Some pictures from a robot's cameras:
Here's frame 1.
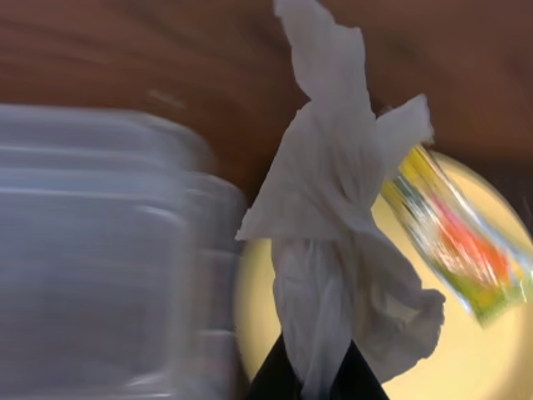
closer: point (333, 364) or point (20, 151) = point (333, 364)
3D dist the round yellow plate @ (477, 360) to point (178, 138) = 236 millimeters
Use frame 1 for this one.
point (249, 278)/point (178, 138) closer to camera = point (249, 278)
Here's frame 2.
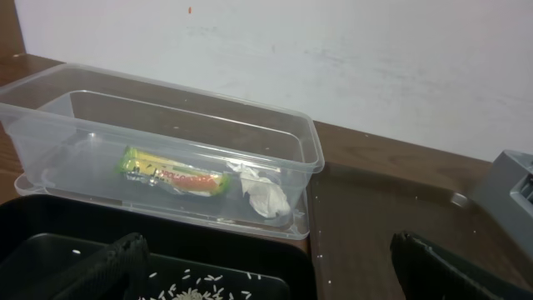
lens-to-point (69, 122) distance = 240 millimeters
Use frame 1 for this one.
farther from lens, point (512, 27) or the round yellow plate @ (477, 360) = point (512, 27)
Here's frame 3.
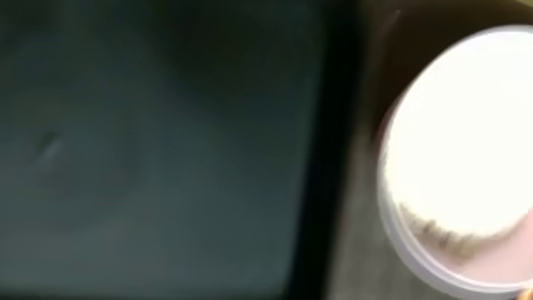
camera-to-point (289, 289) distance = 281 millimeters
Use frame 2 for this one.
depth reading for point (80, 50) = 569 millimeters
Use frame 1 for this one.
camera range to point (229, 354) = 238 millimeters
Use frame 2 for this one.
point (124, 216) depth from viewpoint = 246 millimeters
